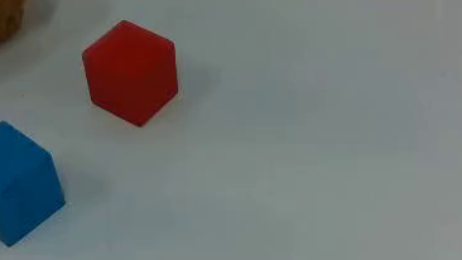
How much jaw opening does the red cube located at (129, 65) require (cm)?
7.4 centimetres

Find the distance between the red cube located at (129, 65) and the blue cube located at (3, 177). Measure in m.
0.127 metres

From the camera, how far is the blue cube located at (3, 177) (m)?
0.472 metres

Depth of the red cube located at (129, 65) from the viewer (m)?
0.538 metres

